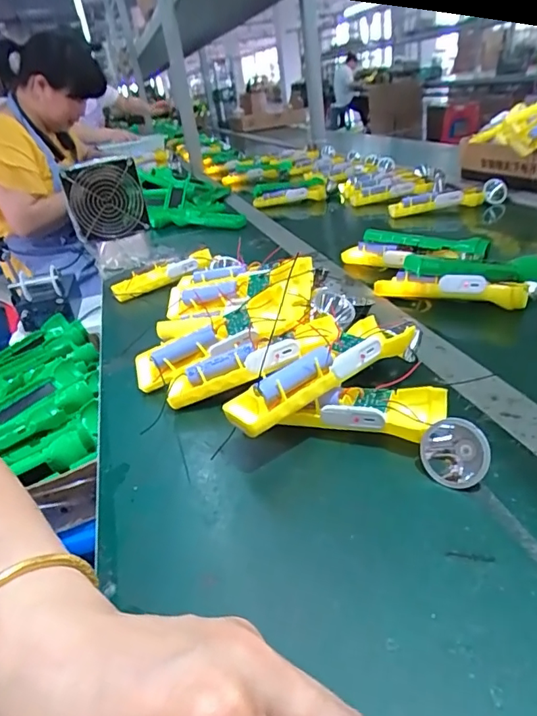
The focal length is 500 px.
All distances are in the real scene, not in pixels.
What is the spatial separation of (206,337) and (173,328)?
0.078 m

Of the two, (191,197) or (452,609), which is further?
(191,197)

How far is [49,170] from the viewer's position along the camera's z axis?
54.94 inches

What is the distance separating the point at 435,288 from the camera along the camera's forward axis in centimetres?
57.6

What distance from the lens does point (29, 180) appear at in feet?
4.419

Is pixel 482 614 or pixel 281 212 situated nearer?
pixel 482 614

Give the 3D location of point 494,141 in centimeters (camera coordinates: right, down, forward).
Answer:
(47.0, -45.0, 104.7)

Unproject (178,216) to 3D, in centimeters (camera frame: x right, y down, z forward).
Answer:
(-18.7, -29.1, 103.9)

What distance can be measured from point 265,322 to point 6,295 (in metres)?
1.552

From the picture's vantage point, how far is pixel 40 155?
139.0cm

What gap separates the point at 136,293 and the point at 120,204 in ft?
0.661

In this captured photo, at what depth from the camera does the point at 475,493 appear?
1.070 feet

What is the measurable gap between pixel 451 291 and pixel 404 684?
0.426 m

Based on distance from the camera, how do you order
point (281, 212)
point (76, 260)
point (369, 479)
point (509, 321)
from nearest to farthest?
point (369, 479)
point (509, 321)
point (281, 212)
point (76, 260)

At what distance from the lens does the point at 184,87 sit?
152.8cm

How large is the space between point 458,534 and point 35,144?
59.33 inches

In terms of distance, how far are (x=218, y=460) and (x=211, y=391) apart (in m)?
0.073

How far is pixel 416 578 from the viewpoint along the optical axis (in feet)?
0.918

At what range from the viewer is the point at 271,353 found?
42.9 centimetres

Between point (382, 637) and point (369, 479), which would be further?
point (369, 479)

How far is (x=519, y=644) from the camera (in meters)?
0.242

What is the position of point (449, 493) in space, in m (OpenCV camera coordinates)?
(0.119, 0.089, 0.332)

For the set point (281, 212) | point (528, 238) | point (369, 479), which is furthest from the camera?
point (281, 212)
